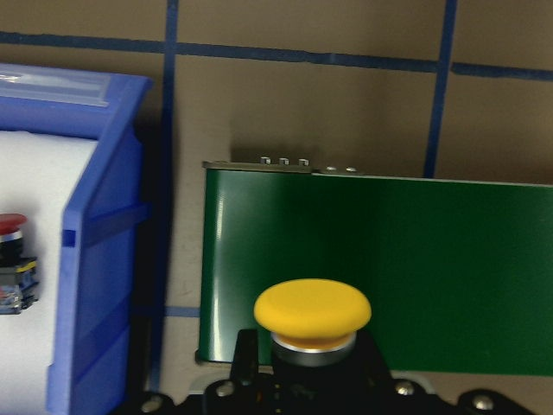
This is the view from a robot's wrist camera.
Q: Depth of the point at (x=492, y=199) from the viewer? Roughly is fine.
A: 297 mm
Q: Depth of the point at (x=128, y=251) from the viewer? Roughly is fine.
A: 348 mm
Q: Depth of the point at (x=309, y=276) from the viewer? Roughly is fine.
A: 305 mm
Q: Depth of the point at (x=333, y=248) from the viewer? Roughly is fine.
A: 302 mm
Q: Depth of the point at (x=333, y=323) from the viewer? Roughly is fine.
A: 137 mm
Q: Depth of the point at (x=161, y=265) from the viewer? Roughly is fine.
A: 377 mm
Q: I'm checking: the point at (x=69, y=187) further than 510 mm from the camera?
A: nope
